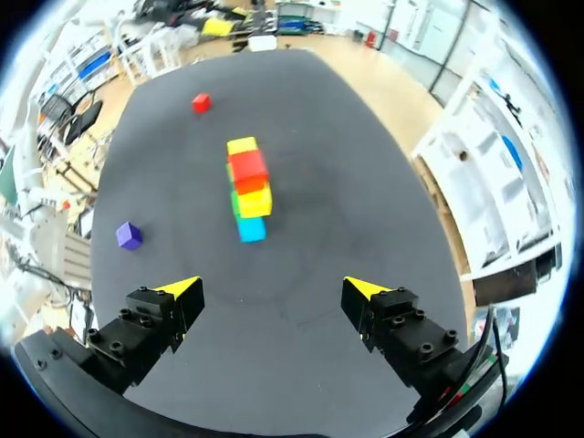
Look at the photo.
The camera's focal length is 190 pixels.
Between the loose red cube at (201, 101) and the surface at (187, 237), the greater distance from the camera belongs to the loose red cube at (201, 101).
Along the camera's viewing axis, the purple cube at (128, 236) is 0.222 meters out.
Measured from the camera, the farther of the surface at (312, 71) and the surface at (408, 160) is the surface at (312, 71).
The camera is separated from the surface at (400, 70) by 2.080 meters.
In this image, the depth of the surface at (178, 155) is roughly 0.319 meters.
The z-distance from the camera to the surface at (351, 258) is 0.258 meters.
In this image, the depth of the surface at (315, 92) is roughly 0.412 meters.
Straight-line distance, the loose red cube at (201, 101) to the purple cube at (128, 236): 0.309 meters.
